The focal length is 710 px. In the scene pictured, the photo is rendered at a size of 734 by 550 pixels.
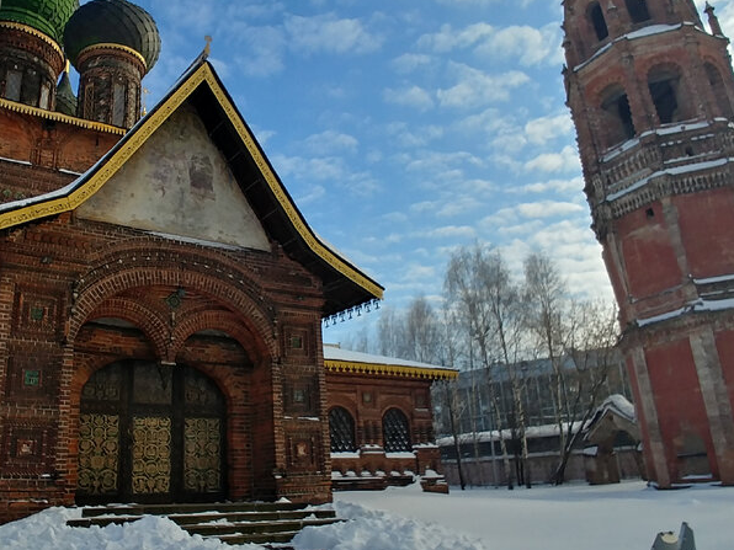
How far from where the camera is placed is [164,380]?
11253 mm

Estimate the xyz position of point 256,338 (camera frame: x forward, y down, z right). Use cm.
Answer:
(1146, 105, -184)

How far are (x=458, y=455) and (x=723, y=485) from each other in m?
12.1

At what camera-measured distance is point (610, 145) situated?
2709 centimetres

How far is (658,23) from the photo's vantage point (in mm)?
27269

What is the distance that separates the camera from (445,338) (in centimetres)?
3938

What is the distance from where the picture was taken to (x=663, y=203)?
24.4 m

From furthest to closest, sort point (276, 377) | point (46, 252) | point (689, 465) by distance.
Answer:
1. point (689, 465)
2. point (276, 377)
3. point (46, 252)

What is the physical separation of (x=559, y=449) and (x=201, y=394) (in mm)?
27182

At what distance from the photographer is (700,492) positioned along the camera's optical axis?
2026 cm

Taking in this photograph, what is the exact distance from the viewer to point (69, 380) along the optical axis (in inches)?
364

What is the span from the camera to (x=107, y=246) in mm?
10034

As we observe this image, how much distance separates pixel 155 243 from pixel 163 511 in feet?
12.9

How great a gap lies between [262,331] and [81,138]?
12813mm

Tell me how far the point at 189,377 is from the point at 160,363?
0.78 metres

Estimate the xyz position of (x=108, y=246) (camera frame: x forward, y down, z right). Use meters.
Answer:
(10.05, -0.42, -3.86)

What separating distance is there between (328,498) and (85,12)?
1972 centimetres

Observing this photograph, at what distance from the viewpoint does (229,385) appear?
11.6 m

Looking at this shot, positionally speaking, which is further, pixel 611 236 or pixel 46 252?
pixel 611 236

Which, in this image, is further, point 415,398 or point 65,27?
point 65,27

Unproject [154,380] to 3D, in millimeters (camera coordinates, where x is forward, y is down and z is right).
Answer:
(11168, 1745, -3487)

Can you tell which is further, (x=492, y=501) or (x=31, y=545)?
(x=492, y=501)

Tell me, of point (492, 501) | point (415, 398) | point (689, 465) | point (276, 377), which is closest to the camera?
point (276, 377)
